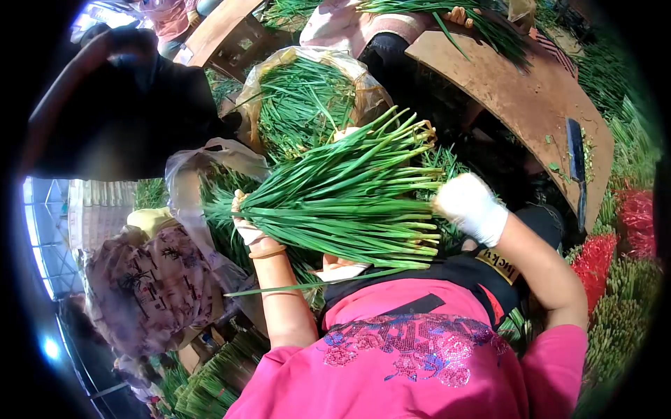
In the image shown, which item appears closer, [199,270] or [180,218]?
[180,218]

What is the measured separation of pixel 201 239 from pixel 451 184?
0.70 meters

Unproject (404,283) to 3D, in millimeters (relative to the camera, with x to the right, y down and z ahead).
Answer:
(102, 122, 332)

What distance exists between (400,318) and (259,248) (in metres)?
0.28

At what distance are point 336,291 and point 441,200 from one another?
0.27 m

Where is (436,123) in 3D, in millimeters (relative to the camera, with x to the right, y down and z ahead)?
(389, -361, 782)

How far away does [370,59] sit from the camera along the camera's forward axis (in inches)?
31.95

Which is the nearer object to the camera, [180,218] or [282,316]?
[282,316]

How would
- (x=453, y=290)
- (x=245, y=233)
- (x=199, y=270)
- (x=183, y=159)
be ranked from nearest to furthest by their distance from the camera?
(x=453, y=290) → (x=245, y=233) → (x=183, y=159) → (x=199, y=270)

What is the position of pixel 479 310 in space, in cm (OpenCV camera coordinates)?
(24.5, 18.1, 29.8)

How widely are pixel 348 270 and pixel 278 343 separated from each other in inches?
7.56

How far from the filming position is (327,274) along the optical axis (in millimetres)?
438

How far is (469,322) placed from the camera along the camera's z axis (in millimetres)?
203

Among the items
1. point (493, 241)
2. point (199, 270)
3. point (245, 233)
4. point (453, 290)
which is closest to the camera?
point (493, 241)

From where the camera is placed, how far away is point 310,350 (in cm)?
20.3

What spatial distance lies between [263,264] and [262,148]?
1.878ft

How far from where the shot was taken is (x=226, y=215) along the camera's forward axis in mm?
413

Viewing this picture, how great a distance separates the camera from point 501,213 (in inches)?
10.47

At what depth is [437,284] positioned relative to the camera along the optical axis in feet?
1.06

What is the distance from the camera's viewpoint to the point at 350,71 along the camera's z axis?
0.46 metres

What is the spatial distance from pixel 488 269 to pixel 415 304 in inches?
8.29

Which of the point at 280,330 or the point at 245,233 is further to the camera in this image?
the point at 245,233

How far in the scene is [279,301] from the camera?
344mm
